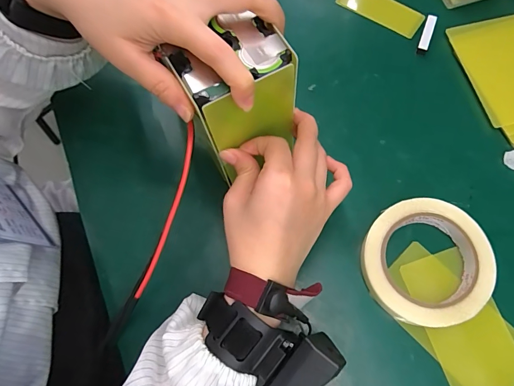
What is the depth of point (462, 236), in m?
0.309
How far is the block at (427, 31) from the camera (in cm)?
41.7
